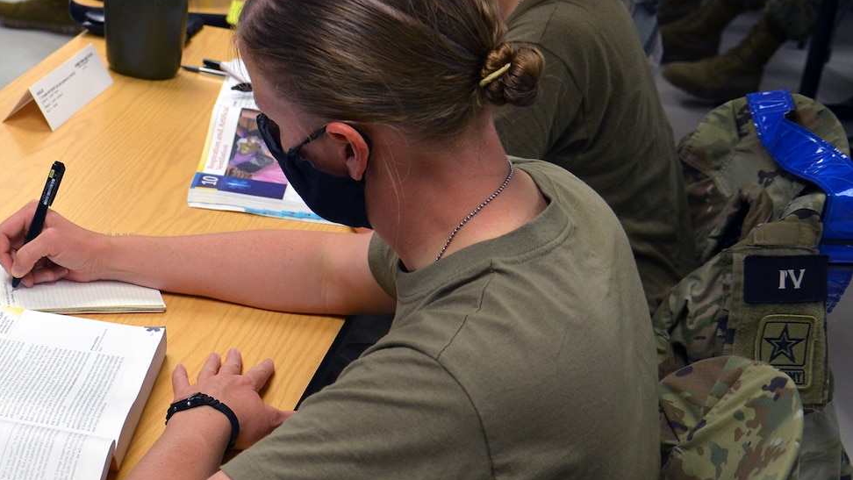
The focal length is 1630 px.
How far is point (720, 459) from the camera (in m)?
1.352
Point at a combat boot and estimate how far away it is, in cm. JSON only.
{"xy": [728, 67], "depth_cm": 334.4}
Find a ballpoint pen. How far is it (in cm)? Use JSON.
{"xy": [43, 206], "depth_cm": 160.7}
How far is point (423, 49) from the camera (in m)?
1.335
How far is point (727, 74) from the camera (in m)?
3.336
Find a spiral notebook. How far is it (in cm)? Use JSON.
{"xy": [39, 297], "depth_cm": 158.0}
